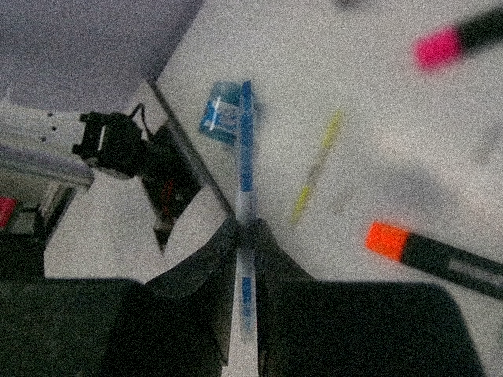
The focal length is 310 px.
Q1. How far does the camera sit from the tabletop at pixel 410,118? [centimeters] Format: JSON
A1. {"value_cm": 28.9}

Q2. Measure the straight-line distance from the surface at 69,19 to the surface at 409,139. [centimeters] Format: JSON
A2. {"value_cm": 63.9}

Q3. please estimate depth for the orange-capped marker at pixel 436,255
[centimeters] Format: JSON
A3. {"value_cm": 23.5}

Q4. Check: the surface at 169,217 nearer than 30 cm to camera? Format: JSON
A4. {"value": false}

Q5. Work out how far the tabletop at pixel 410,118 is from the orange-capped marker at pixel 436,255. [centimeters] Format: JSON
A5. {"value_cm": 13.0}

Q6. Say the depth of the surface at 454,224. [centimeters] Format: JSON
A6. {"value_cm": 24.4}

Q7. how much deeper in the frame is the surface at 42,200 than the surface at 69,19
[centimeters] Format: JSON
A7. {"value_cm": 43.8}

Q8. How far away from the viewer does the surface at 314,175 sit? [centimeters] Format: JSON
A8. {"value_cm": 34.3}

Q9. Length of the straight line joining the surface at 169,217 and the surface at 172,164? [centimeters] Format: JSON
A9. {"value_cm": 8.7}

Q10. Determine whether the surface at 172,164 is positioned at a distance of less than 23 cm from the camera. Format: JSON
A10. {"value": false}

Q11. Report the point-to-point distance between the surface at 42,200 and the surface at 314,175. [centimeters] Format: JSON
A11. {"value_cm": 103.4}

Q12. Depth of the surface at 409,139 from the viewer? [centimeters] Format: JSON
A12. {"value_cm": 28.5}

